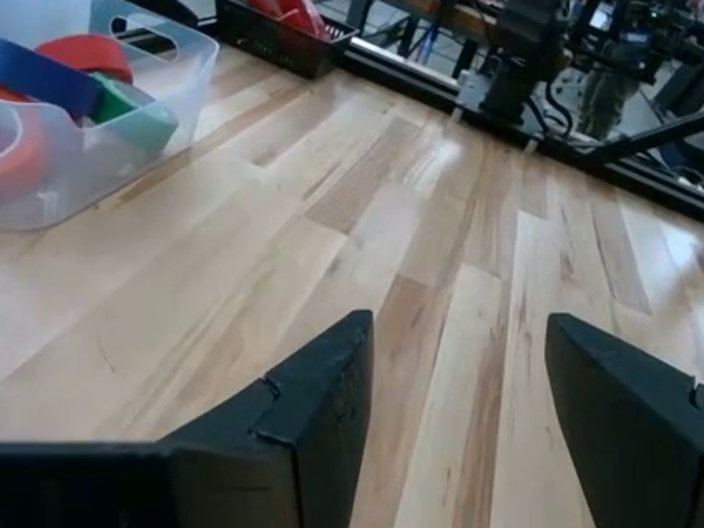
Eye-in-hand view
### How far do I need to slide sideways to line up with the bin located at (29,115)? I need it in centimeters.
Left: 20.3 centimeters.

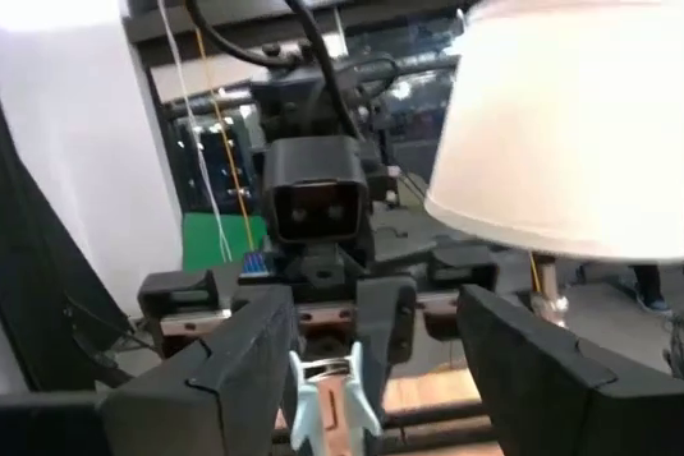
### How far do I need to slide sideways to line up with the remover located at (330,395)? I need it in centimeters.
Left: 1.5 centimeters.

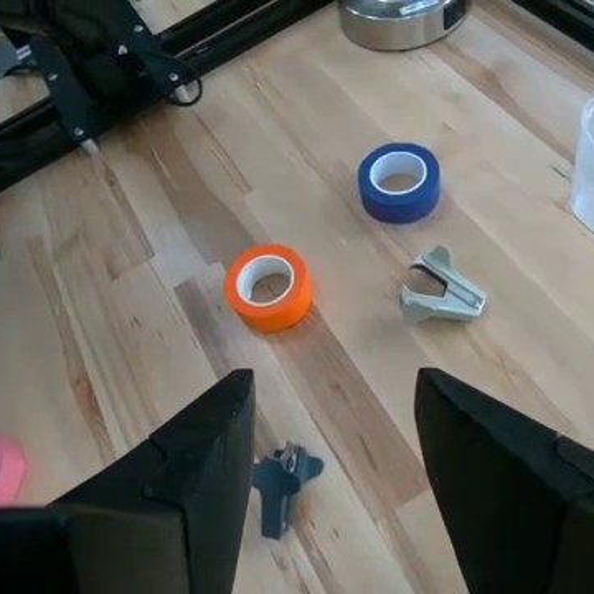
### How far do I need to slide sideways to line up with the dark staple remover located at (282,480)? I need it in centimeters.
Left: 1.7 centimeters.

